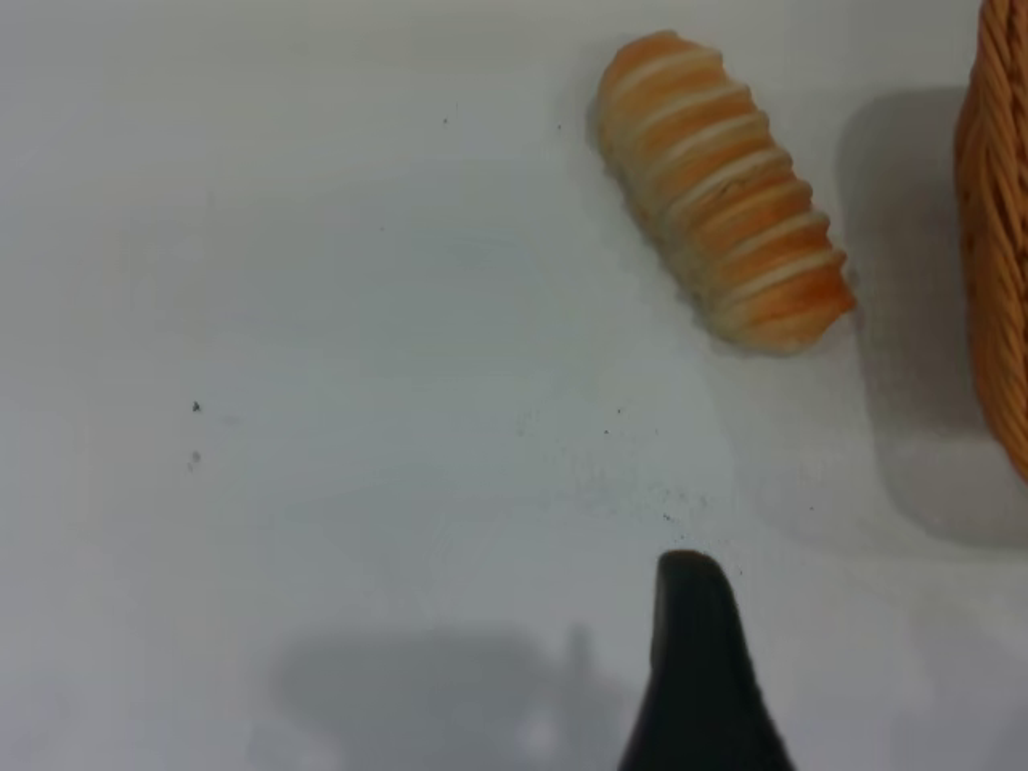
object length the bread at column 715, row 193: 15 cm
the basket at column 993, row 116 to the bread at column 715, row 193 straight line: 10 cm
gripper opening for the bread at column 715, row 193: 6 cm
